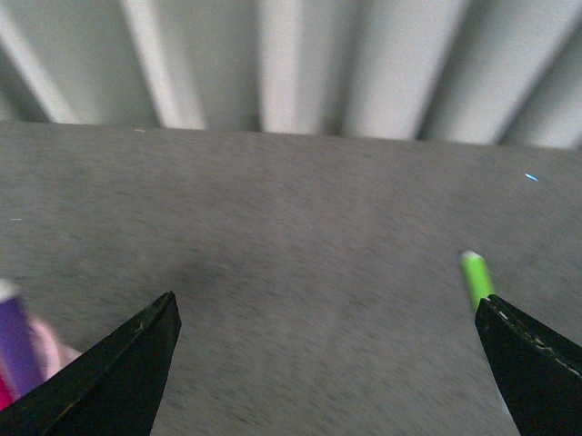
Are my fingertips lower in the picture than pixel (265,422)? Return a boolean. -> false
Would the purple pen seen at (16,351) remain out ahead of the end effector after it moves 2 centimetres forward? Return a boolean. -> true
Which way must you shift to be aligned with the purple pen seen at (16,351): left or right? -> left
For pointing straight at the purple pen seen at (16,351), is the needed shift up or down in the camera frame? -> down
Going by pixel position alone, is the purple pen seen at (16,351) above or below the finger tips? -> below
